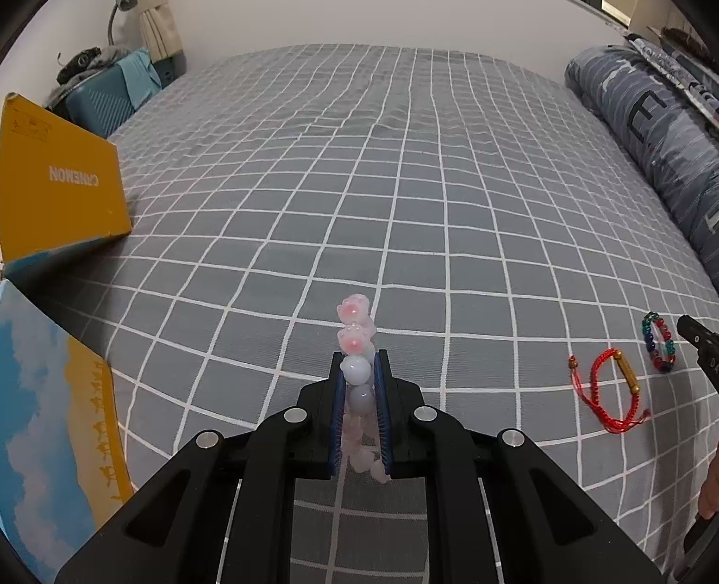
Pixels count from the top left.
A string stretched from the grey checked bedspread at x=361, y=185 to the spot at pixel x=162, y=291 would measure 22 cm.
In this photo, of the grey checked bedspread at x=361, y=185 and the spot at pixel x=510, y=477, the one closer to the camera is the spot at pixel x=510, y=477.
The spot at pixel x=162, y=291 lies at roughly 20 cm from the camera.
